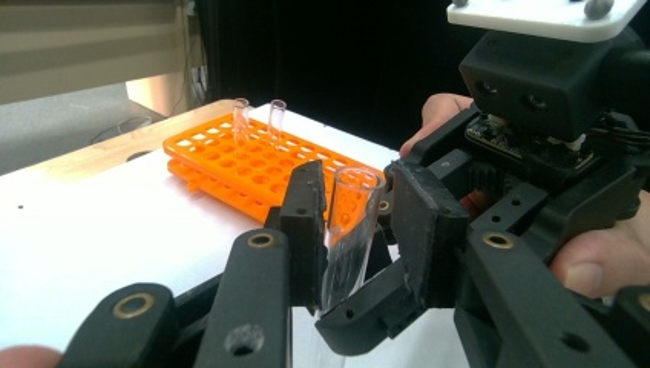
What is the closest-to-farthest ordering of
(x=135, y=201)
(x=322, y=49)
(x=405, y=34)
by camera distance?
(x=135, y=201) → (x=405, y=34) → (x=322, y=49)

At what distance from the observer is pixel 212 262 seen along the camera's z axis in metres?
0.305

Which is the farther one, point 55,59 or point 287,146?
point 55,59

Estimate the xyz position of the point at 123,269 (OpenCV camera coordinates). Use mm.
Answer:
(-174, 73, 286)

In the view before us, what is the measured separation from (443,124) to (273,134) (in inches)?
11.74

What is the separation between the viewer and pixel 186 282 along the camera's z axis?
0.932 ft

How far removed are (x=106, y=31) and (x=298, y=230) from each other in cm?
168.0

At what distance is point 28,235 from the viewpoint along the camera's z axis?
0.988 feet

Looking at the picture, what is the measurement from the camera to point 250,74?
4.623 feet

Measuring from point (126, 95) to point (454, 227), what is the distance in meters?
2.494

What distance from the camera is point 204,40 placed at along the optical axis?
1345 mm

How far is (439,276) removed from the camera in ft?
0.245

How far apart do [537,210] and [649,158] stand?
38mm

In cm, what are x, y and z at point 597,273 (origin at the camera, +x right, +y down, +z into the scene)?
(8.5, 2.8, 10.4)

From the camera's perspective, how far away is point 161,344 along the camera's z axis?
0.053 m

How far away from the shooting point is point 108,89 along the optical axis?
2.155 m

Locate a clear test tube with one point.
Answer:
(348,230)

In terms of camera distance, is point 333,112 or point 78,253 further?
point 333,112
